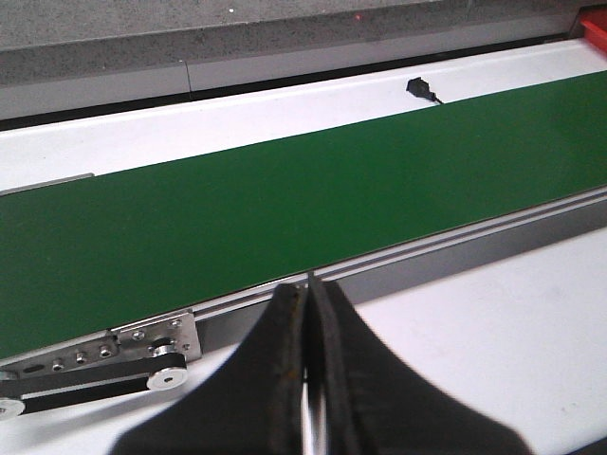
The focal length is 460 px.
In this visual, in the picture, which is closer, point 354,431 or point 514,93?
point 354,431

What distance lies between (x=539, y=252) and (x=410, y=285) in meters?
0.134

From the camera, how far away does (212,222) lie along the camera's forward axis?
37.0cm

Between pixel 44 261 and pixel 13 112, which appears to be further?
pixel 13 112

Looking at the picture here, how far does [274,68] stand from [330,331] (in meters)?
0.553

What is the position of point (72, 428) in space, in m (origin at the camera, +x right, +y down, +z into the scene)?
(-0.161, 0.155, 0.326)

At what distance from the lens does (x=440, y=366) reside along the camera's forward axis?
36.4 centimetres

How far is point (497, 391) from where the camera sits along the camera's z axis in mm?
352

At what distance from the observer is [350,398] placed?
67 mm

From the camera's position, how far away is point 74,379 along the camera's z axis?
0.291m

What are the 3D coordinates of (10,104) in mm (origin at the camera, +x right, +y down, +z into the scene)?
(-333, -115, 532)

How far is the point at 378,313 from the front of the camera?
0.394 metres

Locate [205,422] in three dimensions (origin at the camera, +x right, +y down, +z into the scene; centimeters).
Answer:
(-1.3, 2.8, 6.0)

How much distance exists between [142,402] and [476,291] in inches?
11.26

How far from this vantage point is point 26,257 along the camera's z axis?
0.340 m

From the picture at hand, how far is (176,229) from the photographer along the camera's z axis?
1.191ft

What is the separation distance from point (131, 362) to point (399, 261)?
0.685 feet

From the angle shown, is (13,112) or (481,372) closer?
(481,372)

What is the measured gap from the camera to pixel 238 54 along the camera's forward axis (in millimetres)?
564

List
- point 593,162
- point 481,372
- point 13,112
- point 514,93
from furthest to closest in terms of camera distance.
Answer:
point 13,112, point 514,93, point 593,162, point 481,372

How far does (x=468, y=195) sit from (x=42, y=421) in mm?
367

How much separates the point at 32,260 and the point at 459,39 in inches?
23.78

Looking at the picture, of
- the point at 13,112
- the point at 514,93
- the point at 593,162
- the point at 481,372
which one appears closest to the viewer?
the point at 481,372
